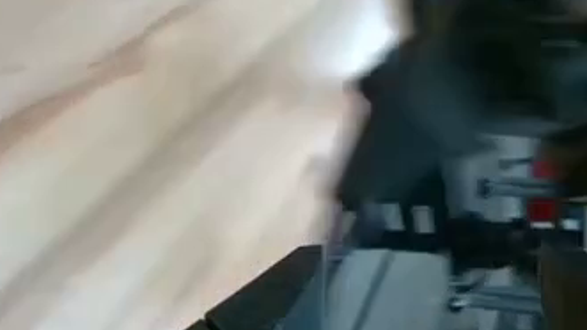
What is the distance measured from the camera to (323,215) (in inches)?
16.66

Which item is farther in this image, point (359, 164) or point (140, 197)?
point (140, 197)

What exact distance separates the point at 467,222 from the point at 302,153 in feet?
1.318

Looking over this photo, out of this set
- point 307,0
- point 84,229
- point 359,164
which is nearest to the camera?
point 359,164

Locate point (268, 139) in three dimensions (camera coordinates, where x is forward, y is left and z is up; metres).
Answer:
(0.356, 0.014, 0.016)

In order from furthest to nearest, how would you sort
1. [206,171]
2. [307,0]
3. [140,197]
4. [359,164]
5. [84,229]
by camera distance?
[307,0] → [206,171] → [140,197] → [84,229] → [359,164]

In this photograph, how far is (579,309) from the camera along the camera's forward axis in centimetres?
8.2

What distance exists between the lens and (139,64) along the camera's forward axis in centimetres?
26.2

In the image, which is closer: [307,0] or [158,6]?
[158,6]

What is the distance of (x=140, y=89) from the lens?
263 millimetres

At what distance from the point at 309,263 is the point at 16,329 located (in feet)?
0.528

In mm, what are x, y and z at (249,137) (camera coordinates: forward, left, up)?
(337, 24, 16)

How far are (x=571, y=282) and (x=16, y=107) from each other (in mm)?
192

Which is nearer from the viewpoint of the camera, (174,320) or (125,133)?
(125,133)

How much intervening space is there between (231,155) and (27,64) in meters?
0.127

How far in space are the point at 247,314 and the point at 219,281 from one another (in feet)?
0.809

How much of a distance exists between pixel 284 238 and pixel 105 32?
0.181m

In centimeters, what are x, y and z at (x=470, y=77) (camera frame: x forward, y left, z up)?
(18.8, -6.0, 3.0)

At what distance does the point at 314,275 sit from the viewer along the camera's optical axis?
0.090 meters

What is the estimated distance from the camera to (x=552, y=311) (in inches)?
3.63

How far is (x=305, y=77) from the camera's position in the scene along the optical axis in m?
0.395

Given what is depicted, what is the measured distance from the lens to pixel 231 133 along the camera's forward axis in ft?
1.061

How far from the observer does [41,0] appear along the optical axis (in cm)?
21.9
